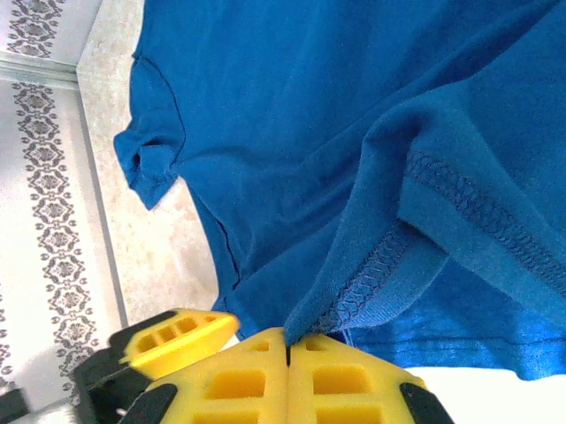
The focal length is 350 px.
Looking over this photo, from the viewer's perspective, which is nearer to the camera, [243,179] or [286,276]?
[286,276]

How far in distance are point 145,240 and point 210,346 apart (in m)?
0.37

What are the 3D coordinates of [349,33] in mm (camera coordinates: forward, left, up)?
(243, -47, 128)

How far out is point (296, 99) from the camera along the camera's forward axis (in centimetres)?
28.3

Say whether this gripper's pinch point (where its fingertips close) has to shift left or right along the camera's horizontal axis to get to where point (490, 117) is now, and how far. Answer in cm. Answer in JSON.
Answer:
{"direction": "right", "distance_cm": 10.3}

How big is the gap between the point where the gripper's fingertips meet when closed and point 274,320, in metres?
0.21

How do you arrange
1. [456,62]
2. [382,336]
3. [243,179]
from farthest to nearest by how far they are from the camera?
[243,179]
[382,336]
[456,62]

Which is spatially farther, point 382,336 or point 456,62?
point 382,336

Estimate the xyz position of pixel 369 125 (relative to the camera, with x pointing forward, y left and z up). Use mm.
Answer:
(233, -58, 60)

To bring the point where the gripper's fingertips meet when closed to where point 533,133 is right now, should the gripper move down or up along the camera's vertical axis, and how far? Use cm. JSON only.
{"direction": "up", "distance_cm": 7.5}

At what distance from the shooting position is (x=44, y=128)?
71.6 centimetres

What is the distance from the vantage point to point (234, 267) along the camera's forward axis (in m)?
0.37

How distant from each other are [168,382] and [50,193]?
769 millimetres

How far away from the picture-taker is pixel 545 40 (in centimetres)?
16.3

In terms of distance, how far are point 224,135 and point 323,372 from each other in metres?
0.32

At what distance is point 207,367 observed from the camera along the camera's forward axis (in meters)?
0.07

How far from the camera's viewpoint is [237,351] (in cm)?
7.7

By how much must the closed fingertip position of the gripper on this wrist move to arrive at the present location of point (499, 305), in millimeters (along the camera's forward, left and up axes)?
(99, -120, -15)

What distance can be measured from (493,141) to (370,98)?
0.293ft

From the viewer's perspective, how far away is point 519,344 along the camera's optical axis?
0.609ft

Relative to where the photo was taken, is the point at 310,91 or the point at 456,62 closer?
the point at 456,62

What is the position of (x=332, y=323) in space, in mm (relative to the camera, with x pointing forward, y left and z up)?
(89, -13, -28)

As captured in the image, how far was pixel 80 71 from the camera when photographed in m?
0.70

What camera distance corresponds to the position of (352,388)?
7.2 centimetres

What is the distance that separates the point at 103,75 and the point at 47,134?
21.6 centimetres

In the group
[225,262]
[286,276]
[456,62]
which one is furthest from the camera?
[225,262]
